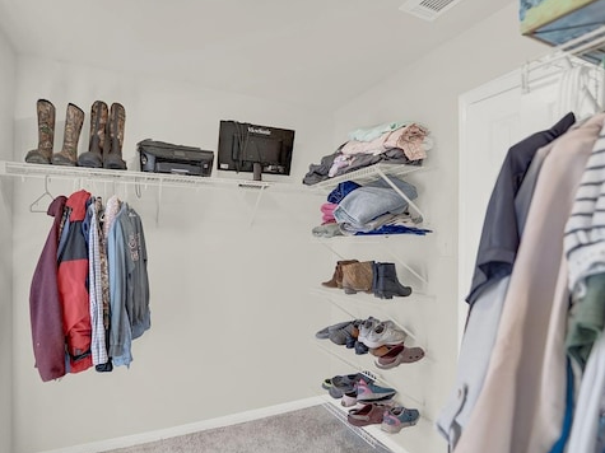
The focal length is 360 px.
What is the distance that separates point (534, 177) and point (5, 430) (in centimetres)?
257

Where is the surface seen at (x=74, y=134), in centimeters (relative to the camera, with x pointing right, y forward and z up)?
(-121, 186, 49)

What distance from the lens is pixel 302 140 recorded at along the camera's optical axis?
2.80m

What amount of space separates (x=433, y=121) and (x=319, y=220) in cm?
114

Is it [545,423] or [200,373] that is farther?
[200,373]

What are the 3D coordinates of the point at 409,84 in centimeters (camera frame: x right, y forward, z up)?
(63, 220, 84)

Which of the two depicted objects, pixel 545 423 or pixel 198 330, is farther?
pixel 198 330

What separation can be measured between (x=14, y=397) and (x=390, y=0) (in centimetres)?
281

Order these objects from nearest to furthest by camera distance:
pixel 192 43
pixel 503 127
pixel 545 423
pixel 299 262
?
pixel 545 423 < pixel 503 127 < pixel 192 43 < pixel 299 262

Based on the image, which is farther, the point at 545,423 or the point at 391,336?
the point at 391,336

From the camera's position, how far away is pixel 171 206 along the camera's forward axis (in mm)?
2322

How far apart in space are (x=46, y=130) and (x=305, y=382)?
2.36 metres

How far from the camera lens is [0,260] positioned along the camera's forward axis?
174 centimetres

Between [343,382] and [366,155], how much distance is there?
1.42 meters

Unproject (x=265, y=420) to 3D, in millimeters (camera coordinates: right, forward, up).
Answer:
(-270, 2514, -1396)

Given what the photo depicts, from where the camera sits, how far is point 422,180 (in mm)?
2096

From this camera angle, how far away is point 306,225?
2.80 metres

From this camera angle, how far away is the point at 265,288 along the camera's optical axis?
2.63 metres

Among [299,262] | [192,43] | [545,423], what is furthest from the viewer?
[299,262]

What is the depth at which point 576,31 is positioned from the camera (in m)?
0.74

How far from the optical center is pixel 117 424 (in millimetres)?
2139

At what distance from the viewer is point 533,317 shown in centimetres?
64

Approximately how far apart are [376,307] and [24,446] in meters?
2.23
